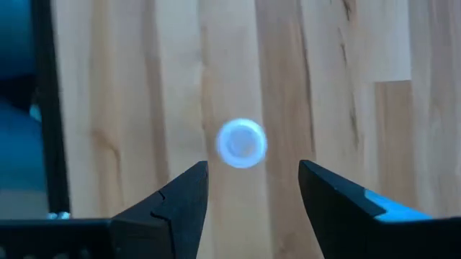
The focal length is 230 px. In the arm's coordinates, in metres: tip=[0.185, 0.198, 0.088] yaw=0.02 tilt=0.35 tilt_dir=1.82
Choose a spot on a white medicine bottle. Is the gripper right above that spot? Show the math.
White medicine bottle: pixel (241, 144)
Where the gripper would land: (256, 149)
Gap right in the image ~ -0.013 m
Gap up in the image ~ 0.004 m
Image right, in the arm's axes = (cos(yaw), sin(yaw)) = (cos(0.02), sin(0.02)) = (1.000, 0.020)
Image up, in the arm's axes = (-sin(yaw), cos(yaw)) = (-0.020, 1.000)
Move = gap right * image right + gap up * image up = -0.013 * (1.000, 0.020) + 0.004 * (-0.020, 1.000) = (-0.013, 0.004) m
Target = tip + move = (0.185, 0.198) + (-0.013, 0.004) = (0.172, 0.202) m
Length of the move = sqrt((-0.013)**2 + 0.004**2) = 0.014 m
Lined up (within 0.02 m)? 0.014 < 0.02, so yes
